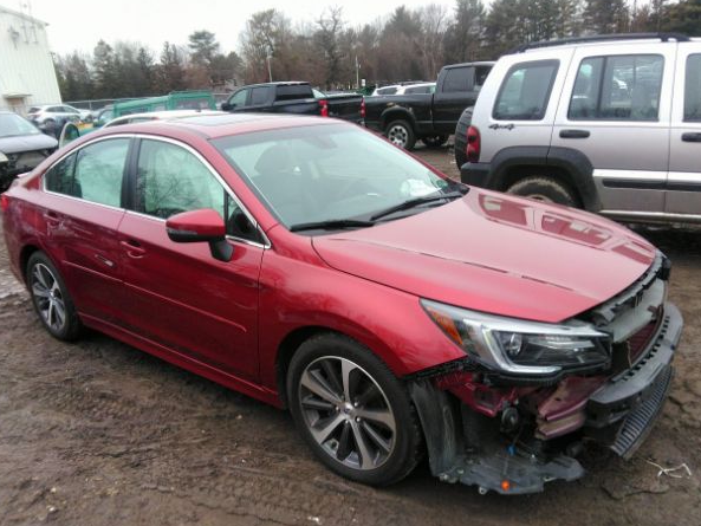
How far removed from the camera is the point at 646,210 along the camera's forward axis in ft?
17.5

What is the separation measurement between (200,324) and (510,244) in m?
1.71

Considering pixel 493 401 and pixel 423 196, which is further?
pixel 423 196

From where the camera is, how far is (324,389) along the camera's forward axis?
280cm

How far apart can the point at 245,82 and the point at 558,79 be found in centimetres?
6240

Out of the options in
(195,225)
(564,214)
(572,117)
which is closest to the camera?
(195,225)

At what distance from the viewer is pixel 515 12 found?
62328mm

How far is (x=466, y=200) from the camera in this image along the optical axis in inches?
143

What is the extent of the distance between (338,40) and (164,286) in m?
67.5

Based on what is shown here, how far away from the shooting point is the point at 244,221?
3034 mm

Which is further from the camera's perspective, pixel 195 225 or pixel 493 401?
pixel 195 225

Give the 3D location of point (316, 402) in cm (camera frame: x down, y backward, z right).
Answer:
(68, -286, -17)

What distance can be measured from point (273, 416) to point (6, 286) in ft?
13.9

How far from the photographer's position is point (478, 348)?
2276 mm

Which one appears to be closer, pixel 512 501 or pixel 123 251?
pixel 512 501

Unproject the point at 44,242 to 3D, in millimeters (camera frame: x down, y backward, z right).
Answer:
(-148, -4323, -2253)

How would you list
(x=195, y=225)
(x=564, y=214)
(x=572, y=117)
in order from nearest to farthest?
(x=195, y=225) → (x=564, y=214) → (x=572, y=117)

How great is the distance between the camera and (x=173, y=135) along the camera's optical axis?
3.53 metres

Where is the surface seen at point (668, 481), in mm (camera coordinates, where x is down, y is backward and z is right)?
(1012, -2716, 1471)

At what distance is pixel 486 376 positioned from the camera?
2.26 meters

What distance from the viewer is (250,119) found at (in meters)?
3.80

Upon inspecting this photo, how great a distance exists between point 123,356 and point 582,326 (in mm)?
3331

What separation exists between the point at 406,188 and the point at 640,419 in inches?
70.5
